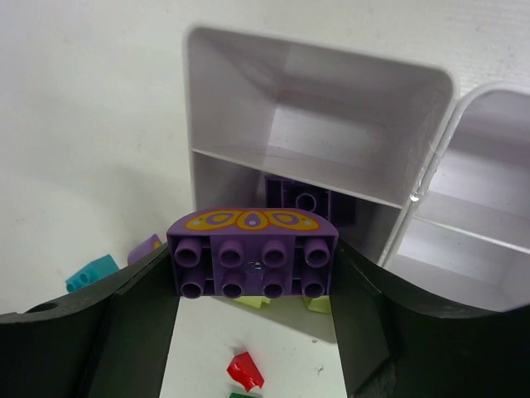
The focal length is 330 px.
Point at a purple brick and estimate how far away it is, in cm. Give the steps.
Position in the image: (233, 253)
Opposite edges: (252, 209), (252, 295)
Size in the image = 295 − 209 = 86 px
True size ≈ 3.5 cm
Depth = focal length × true size ÷ size in the image = 330 × 3.5 ÷ 86 = 13.4 cm
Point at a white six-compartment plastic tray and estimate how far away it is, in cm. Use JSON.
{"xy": [341, 120], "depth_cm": 23.0}
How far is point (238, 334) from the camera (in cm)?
29.1
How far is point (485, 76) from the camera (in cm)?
20.4
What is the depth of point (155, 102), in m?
0.273
